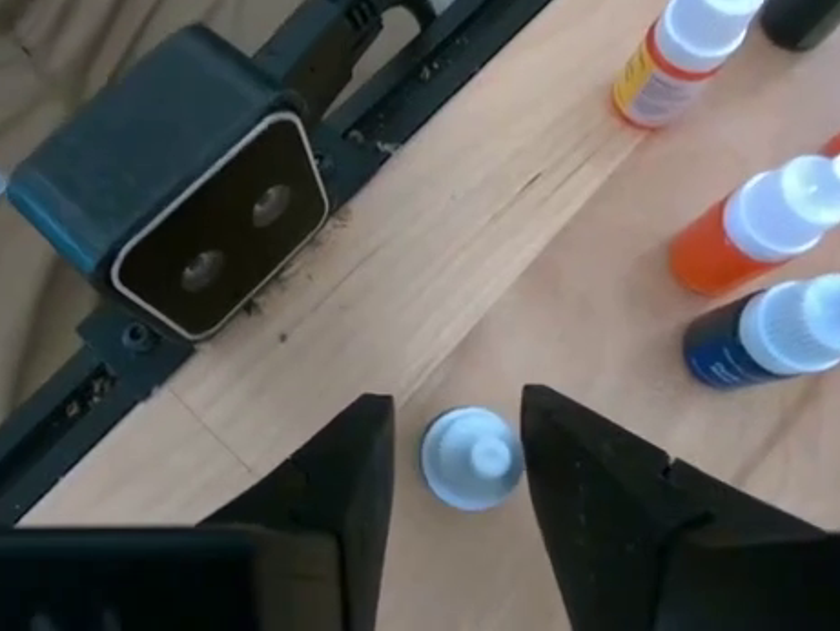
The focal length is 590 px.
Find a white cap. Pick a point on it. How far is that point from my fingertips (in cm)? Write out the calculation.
Where the fingertips would meet: at (459, 406), depth ≈ 10.9 cm
White cap: at (793, 201), depth ≈ 10.8 cm
Ahead = object depth - fingertip depth = 10.8 - 10.9 = -0.1 cm
Right of the fingertips ≈ 6.1 cm
Down from the fingertips ≈ -3.8 cm
Distance = √(ahead² + right² + down²) = √((-0.1)² + 6.1² + (-3.8)²) = 7.2 cm
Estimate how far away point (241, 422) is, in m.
0.135
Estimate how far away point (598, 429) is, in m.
0.085
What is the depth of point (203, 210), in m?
0.099
